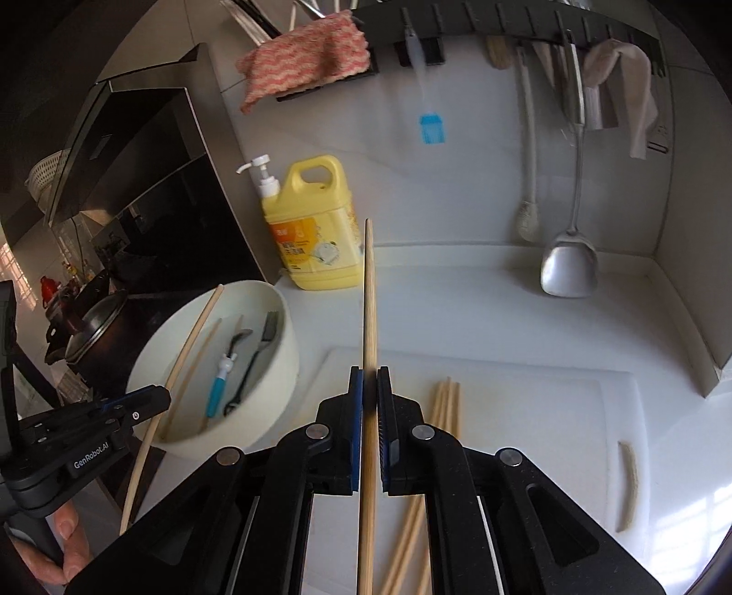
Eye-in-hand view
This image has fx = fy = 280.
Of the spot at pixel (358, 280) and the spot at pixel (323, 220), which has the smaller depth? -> spot at pixel (323, 220)
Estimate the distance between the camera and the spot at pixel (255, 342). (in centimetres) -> 37.9
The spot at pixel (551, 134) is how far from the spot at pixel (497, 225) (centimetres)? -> 17.2
